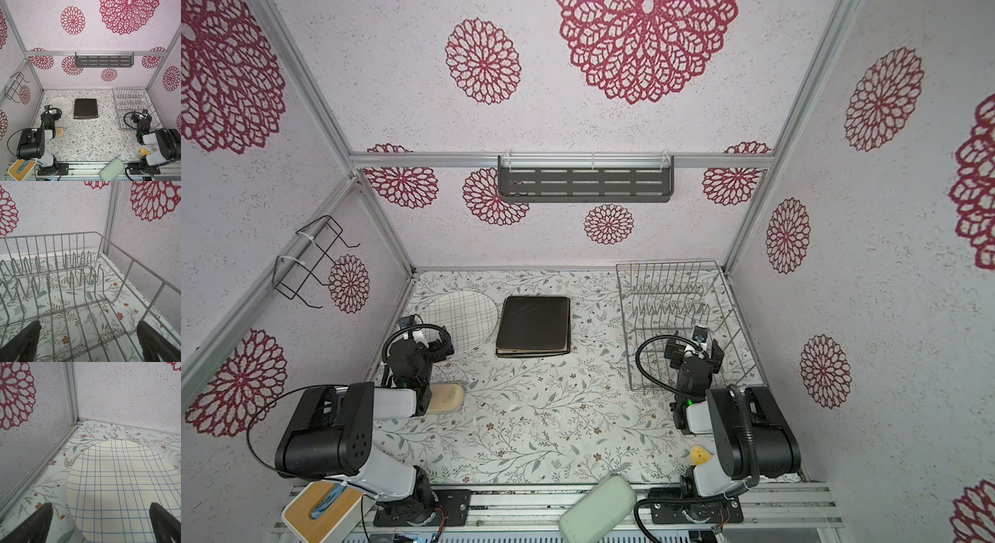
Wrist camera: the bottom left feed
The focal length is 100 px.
Are my fingertips within 3.6 inches of the round cream plate near <121, 485>? Reply YES or NO.
=> NO
